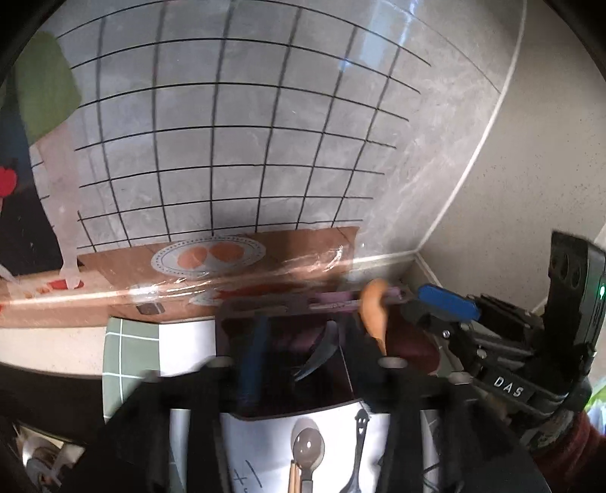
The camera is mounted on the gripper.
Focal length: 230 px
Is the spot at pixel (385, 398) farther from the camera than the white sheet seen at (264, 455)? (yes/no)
no

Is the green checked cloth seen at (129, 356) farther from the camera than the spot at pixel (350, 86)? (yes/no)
yes

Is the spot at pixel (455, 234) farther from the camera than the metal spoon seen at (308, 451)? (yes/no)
yes

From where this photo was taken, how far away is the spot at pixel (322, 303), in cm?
19.3cm

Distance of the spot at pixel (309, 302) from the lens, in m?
0.190m

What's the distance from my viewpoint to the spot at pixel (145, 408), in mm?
50mm

